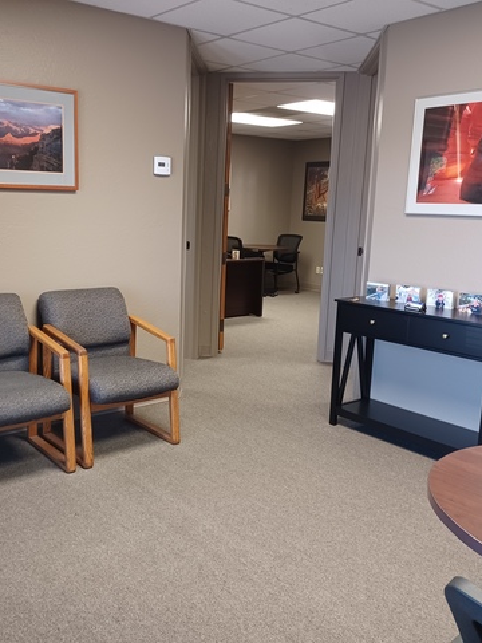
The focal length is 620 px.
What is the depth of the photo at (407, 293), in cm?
359.8
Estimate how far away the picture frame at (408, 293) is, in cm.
359.8
